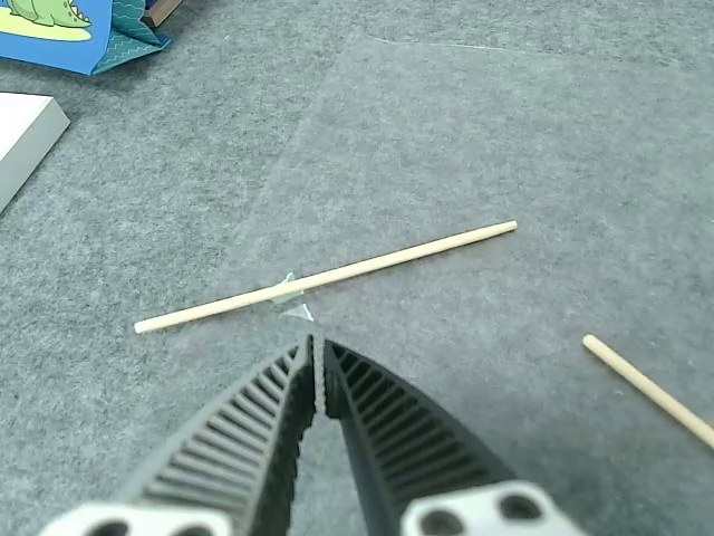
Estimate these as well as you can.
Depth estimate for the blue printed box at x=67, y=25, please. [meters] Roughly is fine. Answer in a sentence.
In this image, the depth of the blue printed box at x=67, y=25 is roughly 0.33 m.

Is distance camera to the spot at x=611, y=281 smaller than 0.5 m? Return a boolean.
true

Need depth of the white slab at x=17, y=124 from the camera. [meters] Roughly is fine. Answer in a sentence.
The estimated depth of the white slab at x=17, y=124 from the camera is 0.31 m.

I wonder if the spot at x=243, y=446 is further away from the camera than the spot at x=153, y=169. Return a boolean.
false

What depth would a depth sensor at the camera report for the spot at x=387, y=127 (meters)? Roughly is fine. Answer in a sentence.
Relative to the camera, the spot at x=387, y=127 sits at a depth of 0.30 m.

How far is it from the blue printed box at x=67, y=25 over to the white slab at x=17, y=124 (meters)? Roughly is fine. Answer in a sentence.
In the real scene, the blue printed box at x=67, y=25 and the white slab at x=17, y=124 are separated by 0.08 m, point to point.

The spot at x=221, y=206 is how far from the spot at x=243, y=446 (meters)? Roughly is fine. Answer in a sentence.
In the real scene, the spot at x=243, y=446 and the spot at x=221, y=206 are separated by 0.21 m, point to point.

